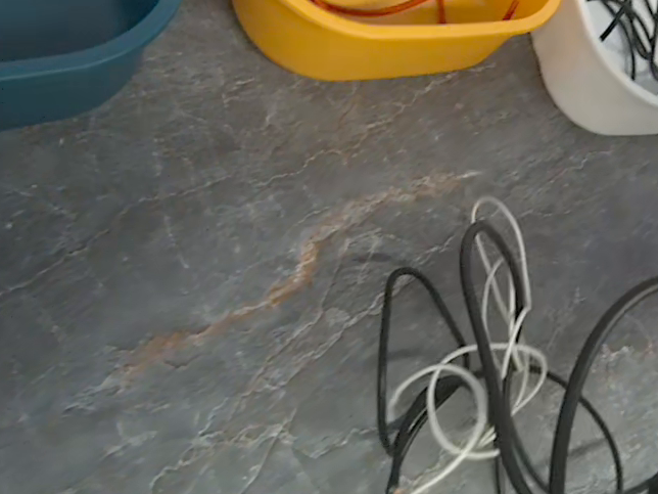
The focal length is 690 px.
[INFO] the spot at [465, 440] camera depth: 12.7 inches
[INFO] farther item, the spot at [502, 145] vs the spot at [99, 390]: the spot at [502, 145]
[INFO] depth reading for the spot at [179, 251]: 12.4 inches
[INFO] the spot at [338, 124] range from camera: 13.7 inches
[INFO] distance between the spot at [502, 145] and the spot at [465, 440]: 5.7 inches
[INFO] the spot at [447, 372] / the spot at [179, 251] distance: 4.8 inches
